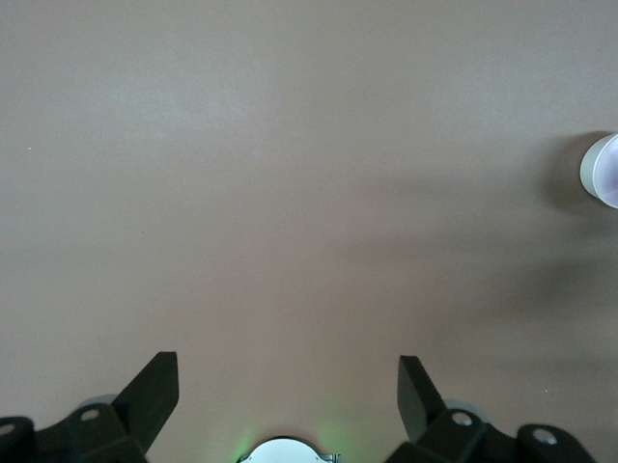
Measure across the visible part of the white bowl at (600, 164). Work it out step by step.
Physical span ≈ 8.8 cm
Opposite edges: (599, 140), (599, 199)
Span in the image = 199 − 140 = 59 px
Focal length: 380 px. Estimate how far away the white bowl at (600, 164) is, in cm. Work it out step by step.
Distance = focal length × physical span ÷ span in the image = 380 × 8.8 ÷ 59 = 56.7 cm
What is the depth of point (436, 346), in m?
0.648
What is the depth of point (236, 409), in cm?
68.0
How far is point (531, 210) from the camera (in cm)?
59.2
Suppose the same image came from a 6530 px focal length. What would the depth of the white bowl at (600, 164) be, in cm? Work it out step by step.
Distance = focal length × physical span ÷ span in the image = 6530 × 8.8 ÷ 59 = 974.0 cm
